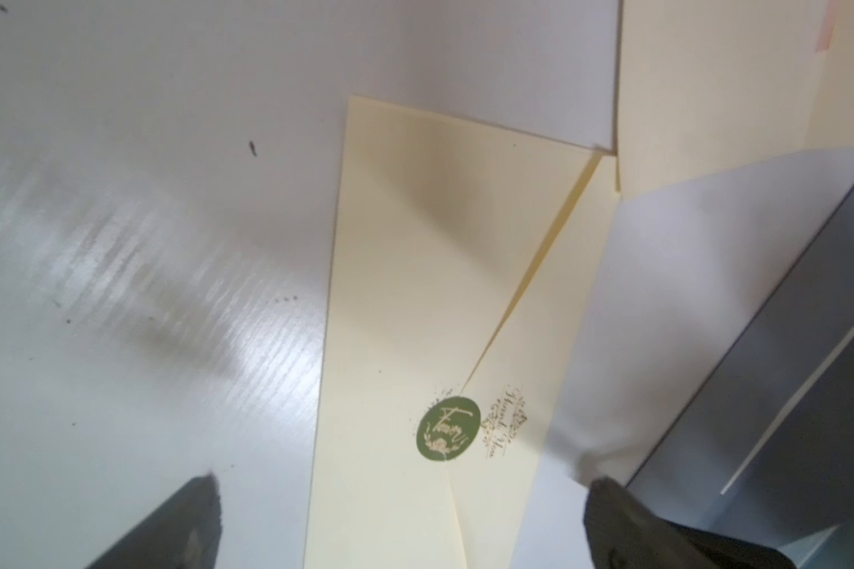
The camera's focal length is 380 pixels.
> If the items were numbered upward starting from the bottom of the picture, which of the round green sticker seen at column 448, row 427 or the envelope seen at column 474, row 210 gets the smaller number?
the round green sticker
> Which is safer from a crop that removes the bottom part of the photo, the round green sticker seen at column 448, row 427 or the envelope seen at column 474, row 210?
the envelope
